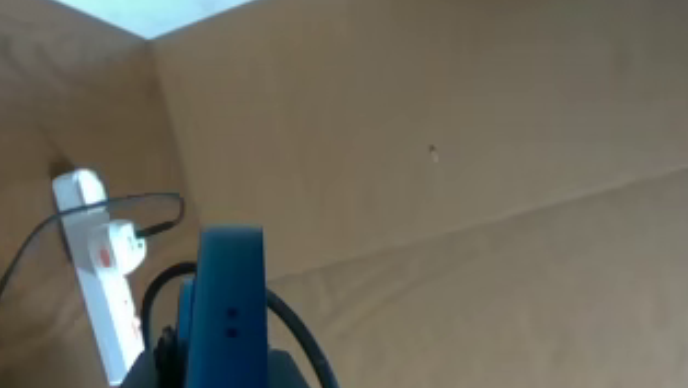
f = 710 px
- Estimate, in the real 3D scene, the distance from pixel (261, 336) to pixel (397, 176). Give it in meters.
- Close to 0.955m.
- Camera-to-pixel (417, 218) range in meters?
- Around 1.033m.
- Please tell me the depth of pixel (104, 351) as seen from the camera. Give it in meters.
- I'd say 0.660m.
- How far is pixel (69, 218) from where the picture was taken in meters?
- 0.649m.
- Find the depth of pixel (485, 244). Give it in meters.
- Estimated at 1.023m.
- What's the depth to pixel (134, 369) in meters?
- Estimated at 0.084m.
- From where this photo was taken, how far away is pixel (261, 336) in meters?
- Somewhere near 0.084m.
